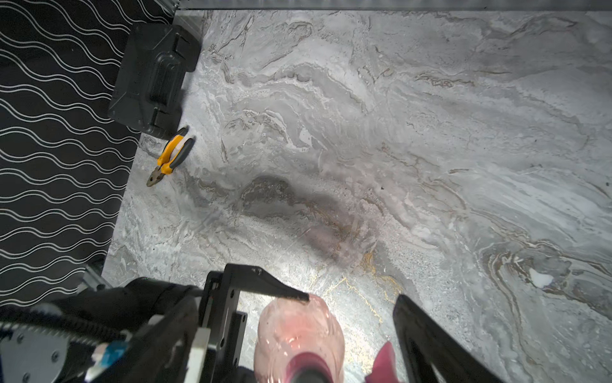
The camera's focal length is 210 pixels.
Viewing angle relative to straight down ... 20°
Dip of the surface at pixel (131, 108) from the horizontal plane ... 2°
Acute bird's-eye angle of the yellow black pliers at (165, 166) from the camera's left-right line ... 46°
